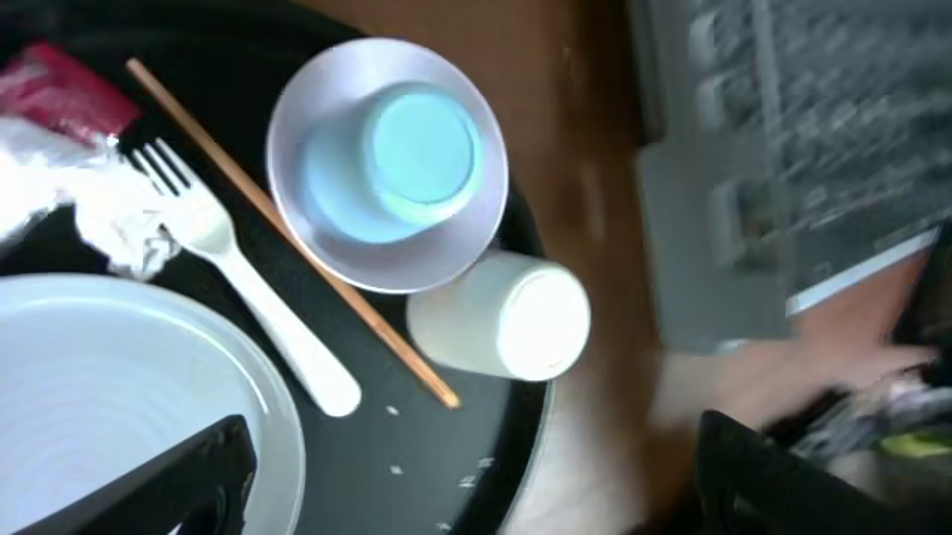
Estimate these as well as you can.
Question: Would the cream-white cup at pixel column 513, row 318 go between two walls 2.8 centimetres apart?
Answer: no

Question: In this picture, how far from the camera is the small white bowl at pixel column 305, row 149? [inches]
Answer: 8.5 inches

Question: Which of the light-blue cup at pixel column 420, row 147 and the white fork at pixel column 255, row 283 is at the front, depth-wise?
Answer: the light-blue cup

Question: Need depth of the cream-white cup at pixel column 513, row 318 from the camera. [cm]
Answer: 22.3 centimetres

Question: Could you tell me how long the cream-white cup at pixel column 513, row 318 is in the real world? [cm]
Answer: 10.3 centimetres

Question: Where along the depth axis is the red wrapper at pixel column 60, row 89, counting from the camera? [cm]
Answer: 19.5 centimetres

